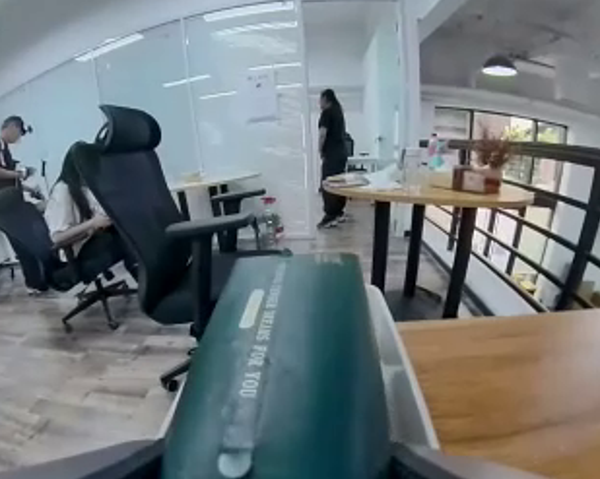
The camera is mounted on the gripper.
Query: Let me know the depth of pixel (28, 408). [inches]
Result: 37.0
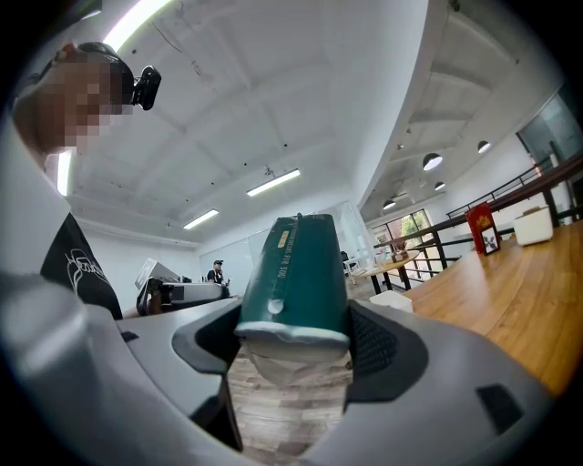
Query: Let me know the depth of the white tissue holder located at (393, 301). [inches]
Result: 22.3
